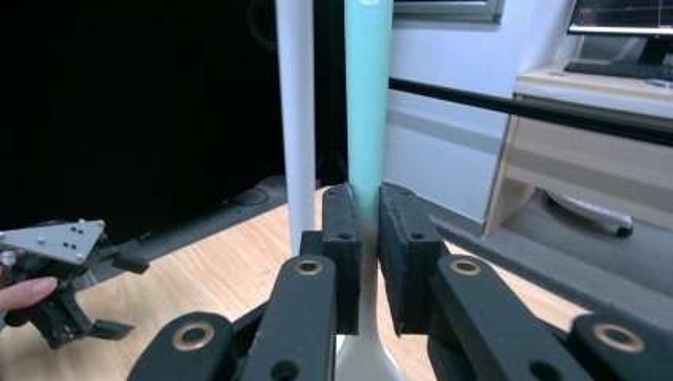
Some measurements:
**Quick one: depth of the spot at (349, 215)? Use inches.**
3.4 inches or so.

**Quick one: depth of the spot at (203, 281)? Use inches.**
20.8 inches or so.

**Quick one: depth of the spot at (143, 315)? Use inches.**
18.6 inches or so.

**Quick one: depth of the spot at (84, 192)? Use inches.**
52.8 inches or so.

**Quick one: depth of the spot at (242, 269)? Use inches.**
21.8 inches or so.

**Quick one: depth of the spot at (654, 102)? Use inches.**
38.3 inches or so.

